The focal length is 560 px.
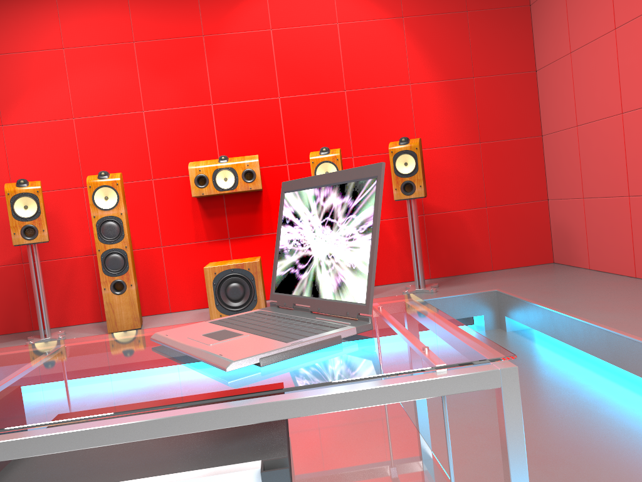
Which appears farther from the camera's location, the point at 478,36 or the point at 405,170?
the point at 478,36

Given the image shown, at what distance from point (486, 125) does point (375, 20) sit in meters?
1.16

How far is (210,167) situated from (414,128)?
157 cm

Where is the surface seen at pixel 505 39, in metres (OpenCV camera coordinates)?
(1.42, -1.55, 4.27)

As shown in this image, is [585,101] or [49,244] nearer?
[585,101]

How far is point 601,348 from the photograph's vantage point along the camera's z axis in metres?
2.43

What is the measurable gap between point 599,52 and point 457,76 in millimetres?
1036

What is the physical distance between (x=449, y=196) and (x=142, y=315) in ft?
8.20

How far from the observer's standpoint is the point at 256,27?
4.11 meters

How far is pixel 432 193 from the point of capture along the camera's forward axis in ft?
14.1

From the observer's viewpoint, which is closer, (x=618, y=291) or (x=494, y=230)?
(x=618, y=291)

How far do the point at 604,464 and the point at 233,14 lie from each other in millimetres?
3665

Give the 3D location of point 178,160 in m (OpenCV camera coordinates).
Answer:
(-1.05, -0.59, 4.11)

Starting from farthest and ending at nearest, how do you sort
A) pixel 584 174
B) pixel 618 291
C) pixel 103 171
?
pixel 584 174, pixel 103 171, pixel 618 291

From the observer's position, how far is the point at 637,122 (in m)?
3.21

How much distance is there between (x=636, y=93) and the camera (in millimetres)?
3197

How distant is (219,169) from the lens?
12.8 ft

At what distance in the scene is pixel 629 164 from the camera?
3.33 meters

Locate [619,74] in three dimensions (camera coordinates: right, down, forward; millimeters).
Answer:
(1784, -994, 3320)

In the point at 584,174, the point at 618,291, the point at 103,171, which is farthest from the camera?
the point at 584,174

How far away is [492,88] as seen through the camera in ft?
14.0

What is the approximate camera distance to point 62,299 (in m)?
4.09

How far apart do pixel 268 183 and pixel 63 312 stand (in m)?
1.78
